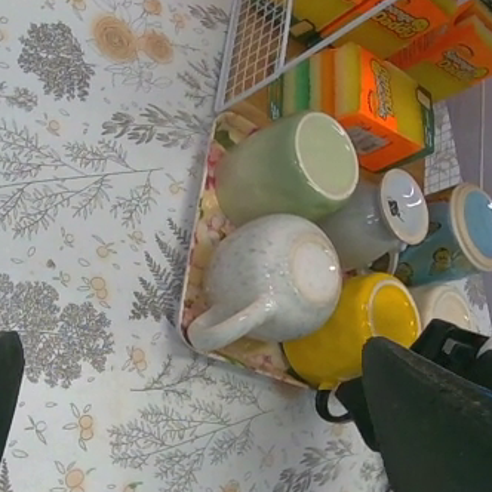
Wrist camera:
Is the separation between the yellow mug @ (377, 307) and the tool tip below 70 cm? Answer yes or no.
Yes
